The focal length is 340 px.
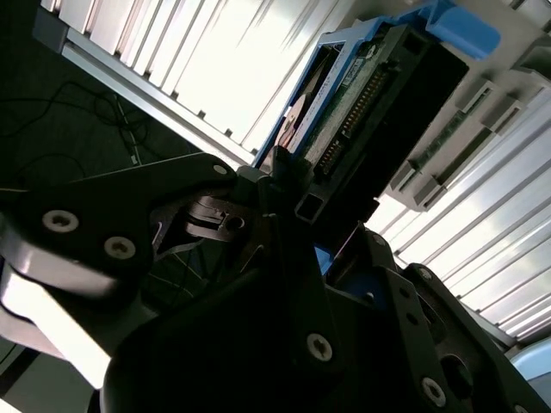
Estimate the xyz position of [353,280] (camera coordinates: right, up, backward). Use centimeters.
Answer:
(2.7, -2.6, -11.5)

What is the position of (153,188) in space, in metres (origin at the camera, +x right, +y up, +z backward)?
(-0.032, 0.004, -0.091)

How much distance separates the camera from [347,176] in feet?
0.387

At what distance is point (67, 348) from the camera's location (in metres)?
0.070

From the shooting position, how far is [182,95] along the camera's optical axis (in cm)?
41.3

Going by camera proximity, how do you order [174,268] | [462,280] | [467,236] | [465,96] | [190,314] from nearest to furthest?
[190,314] < [465,96] < [467,236] < [462,280] < [174,268]

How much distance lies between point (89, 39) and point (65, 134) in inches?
47.67

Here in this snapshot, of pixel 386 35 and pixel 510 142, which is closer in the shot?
pixel 386 35

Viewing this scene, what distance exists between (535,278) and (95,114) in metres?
1.469

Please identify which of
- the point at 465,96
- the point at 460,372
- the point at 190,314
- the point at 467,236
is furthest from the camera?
the point at 467,236

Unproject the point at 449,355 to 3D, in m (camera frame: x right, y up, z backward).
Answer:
(0.049, -0.042, -0.094)

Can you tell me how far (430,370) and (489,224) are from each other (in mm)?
430

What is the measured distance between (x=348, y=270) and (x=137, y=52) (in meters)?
0.389

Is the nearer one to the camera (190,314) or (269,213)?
(190,314)

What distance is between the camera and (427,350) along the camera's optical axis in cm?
7.9

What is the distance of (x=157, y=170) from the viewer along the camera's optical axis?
3.88 inches

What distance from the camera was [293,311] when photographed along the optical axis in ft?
0.233

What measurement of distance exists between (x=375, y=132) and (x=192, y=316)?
0.267 feet

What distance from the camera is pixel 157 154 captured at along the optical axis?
139.2 centimetres

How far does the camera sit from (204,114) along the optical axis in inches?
16.72

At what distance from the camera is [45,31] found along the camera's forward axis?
393mm

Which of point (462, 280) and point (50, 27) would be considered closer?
point (50, 27)

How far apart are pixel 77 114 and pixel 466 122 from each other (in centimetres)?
143.8
